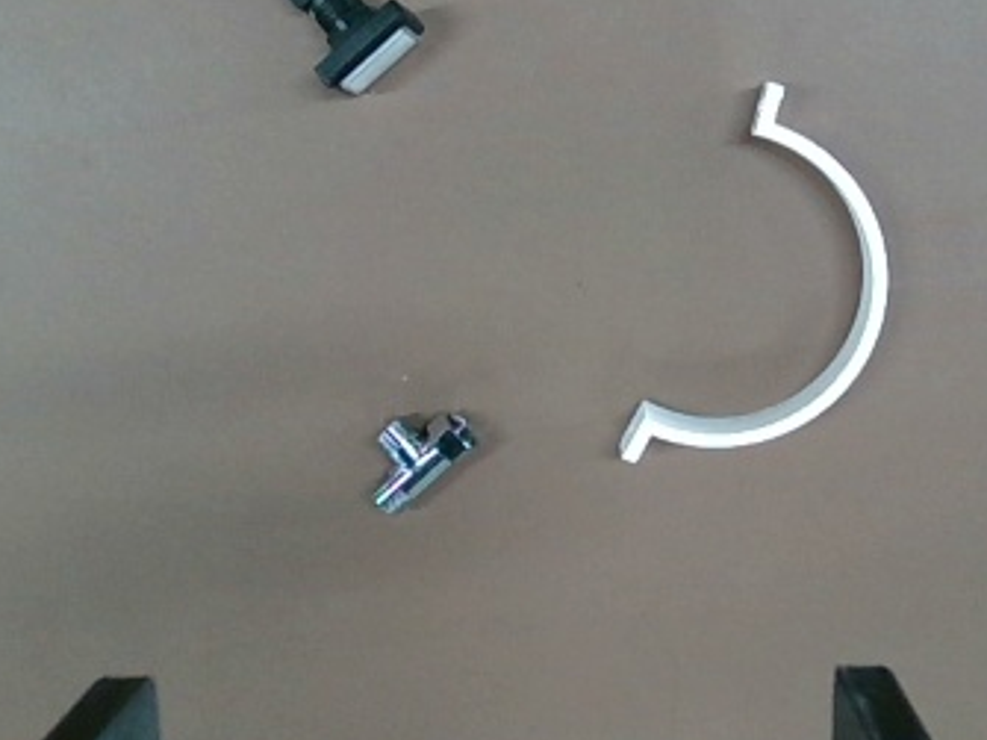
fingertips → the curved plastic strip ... 398 millimeters
